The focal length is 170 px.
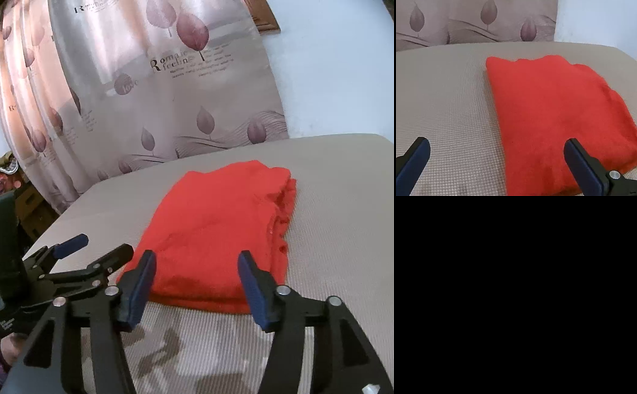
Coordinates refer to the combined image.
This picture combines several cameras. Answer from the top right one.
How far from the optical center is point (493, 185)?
0.548 feet

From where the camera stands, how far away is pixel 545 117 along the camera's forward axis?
20.4 cm

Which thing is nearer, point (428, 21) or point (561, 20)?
point (428, 21)

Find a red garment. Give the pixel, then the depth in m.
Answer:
(560, 119), 0.205 m

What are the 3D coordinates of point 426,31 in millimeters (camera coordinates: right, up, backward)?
(-274, 207, -436)

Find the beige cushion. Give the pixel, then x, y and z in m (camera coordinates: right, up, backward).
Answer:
(401,102), at (-0.206, -0.011, -0.252)

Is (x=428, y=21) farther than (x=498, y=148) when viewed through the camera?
Yes

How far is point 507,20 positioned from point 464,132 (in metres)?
0.397

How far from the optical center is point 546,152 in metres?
0.167

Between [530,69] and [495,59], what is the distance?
0.080 metres

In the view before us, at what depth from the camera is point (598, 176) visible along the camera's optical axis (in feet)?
0.237

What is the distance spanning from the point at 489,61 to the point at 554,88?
145 millimetres

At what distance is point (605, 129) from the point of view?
0.632ft

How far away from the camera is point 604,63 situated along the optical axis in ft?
1.546

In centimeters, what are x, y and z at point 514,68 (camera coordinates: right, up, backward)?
(-0.3, 5.1, -29.3)

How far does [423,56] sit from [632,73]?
0.622 m

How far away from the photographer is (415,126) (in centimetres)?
21.7

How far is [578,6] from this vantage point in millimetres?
515
